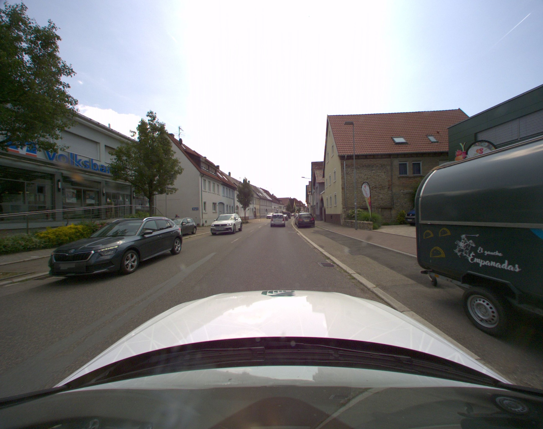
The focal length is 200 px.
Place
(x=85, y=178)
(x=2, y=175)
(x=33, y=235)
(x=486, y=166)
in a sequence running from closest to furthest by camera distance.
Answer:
(x=486, y=166)
(x=2, y=175)
(x=33, y=235)
(x=85, y=178)

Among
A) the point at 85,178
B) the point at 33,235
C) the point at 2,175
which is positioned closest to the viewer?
the point at 2,175

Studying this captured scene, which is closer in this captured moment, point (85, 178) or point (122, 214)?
point (85, 178)

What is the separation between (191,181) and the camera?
83.2 ft

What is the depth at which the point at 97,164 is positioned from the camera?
15.0 m

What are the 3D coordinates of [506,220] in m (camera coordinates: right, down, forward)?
(2.54, 0.08, 2.23)

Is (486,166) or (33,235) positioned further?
(33,235)

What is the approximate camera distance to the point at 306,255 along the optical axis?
7.58 m

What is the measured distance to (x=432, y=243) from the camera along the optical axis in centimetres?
331

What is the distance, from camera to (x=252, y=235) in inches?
584

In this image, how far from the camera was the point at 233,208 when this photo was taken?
4070cm

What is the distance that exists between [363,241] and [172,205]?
23.5m

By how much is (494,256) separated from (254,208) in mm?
61160

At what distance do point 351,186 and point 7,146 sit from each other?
21192 millimetres

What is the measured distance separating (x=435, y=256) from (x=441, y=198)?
92 centimetres

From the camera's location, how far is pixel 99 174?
13.1 meters

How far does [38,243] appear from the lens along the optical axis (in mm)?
9239

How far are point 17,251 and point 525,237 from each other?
15047 mm

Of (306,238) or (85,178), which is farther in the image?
(85,178)

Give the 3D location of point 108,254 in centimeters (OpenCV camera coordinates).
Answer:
(-436, 106, 531)

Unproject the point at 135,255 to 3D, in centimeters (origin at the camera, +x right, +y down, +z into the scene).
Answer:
(-401, 118, 582)

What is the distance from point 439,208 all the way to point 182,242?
872 centimetres

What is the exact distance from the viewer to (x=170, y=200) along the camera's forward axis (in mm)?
25569
